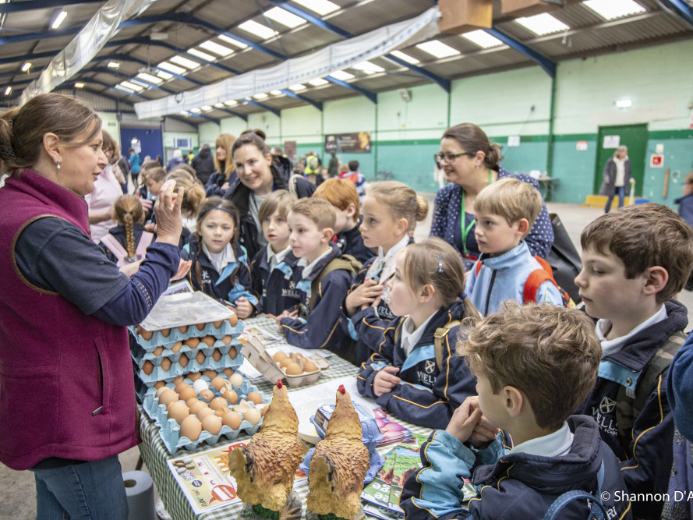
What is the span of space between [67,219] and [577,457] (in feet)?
4.35

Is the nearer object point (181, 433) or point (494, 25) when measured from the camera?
point (181, 433)

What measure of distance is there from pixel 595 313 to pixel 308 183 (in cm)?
266

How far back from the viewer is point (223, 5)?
10581mm

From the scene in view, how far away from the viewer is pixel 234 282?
3136mm

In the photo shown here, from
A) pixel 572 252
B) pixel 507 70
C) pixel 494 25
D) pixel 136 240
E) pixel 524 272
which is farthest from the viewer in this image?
pixel 507 70

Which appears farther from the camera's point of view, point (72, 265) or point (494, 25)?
point (494, 25)

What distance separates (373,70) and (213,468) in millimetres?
16296

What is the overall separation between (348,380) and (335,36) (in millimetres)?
11574

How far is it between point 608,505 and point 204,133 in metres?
32.3

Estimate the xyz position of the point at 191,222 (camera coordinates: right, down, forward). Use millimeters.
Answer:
(-1325, -319, 4138)

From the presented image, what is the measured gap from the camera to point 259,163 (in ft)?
11.4

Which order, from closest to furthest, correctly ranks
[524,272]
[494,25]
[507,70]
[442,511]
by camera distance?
[442,511] < [524,272] < [494,25] < [507,70]

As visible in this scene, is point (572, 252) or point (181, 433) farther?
point (572, 252)

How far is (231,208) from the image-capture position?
10.9 ft

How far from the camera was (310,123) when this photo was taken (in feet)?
74.8

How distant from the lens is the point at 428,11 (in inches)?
220

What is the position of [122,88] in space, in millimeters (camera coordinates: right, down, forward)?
(-9942, -7616, 21461)

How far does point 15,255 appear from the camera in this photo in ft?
3.95

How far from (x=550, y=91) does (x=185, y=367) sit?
14.5 m

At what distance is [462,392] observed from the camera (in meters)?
1.53

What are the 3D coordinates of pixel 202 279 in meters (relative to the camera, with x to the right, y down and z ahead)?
(-0.93, 0.13, 3.14)

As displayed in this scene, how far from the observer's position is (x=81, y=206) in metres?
1.36
